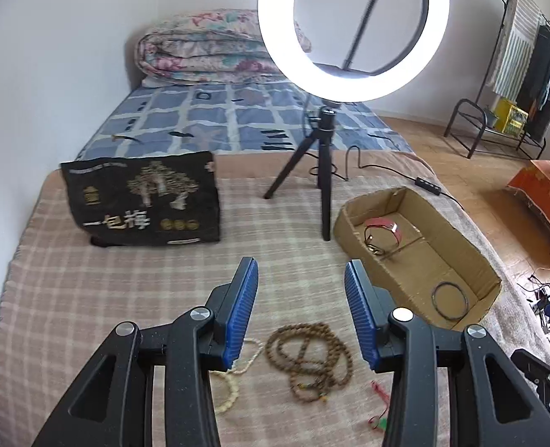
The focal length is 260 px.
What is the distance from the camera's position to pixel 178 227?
1.137 feet

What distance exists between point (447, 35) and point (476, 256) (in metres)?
1.940

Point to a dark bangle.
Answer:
[449,299]

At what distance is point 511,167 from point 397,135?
1822 millimetres

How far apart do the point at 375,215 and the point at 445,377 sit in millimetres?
305

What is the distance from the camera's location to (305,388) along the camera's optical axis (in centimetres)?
24.8

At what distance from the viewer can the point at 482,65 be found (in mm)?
1362

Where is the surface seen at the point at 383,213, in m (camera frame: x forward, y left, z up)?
(0.448, -0.200, 0.017)

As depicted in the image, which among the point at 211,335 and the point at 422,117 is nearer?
the point at 211,335

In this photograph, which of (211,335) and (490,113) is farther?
(490,113)

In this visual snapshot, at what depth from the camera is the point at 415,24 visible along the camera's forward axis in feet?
3.839

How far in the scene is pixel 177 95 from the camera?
33.11 inches

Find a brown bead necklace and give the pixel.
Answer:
(311, 358)

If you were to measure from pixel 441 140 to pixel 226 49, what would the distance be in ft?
5.357

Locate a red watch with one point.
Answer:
(387, 231)

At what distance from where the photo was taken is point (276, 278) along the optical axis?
0.351m

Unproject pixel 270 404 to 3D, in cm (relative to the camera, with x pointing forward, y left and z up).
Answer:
(23.4, 1.0, -20.2)

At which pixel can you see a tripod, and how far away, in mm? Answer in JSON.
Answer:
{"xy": [324, 170], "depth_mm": 371}

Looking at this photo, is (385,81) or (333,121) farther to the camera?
(333,121)

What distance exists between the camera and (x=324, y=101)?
30.1 cm

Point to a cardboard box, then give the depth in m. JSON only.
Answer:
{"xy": [479, 260], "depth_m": 0.319}

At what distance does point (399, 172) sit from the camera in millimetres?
571

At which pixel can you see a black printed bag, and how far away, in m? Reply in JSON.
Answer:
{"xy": [144, 200], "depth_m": 0.321}
